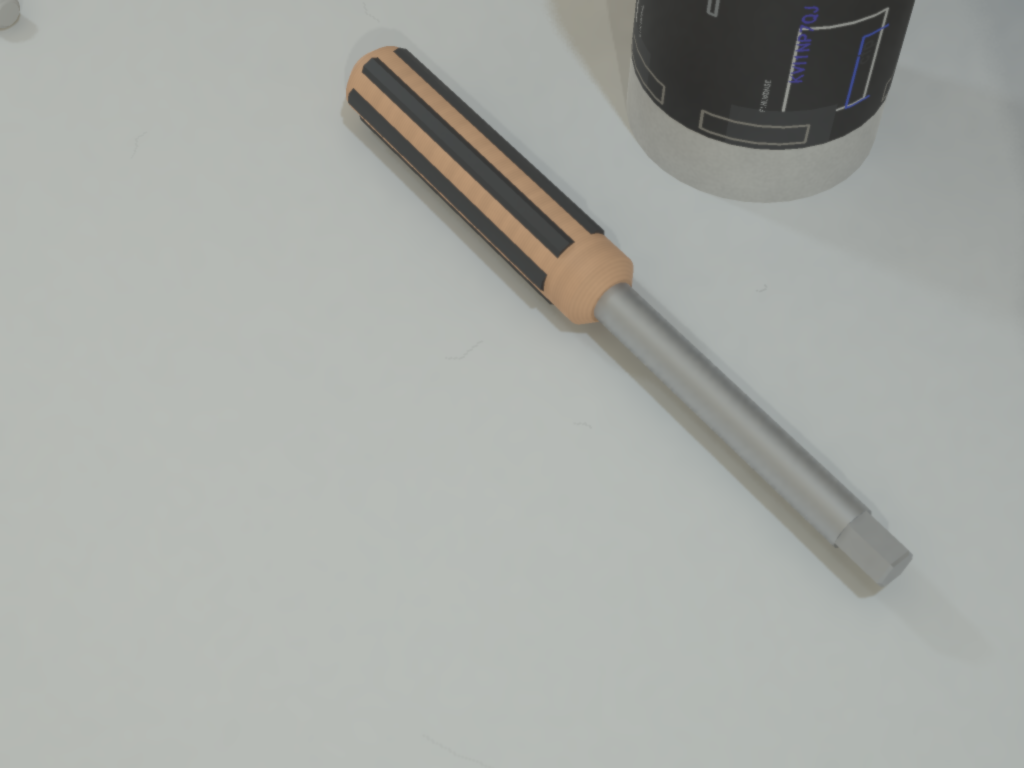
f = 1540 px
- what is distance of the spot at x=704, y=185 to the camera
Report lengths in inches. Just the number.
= 12.2
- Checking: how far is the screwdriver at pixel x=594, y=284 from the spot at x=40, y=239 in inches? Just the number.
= 4.3
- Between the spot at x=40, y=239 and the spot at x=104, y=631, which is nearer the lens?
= spot at x=104, y=631
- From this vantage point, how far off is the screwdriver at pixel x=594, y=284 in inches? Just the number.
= 11.0
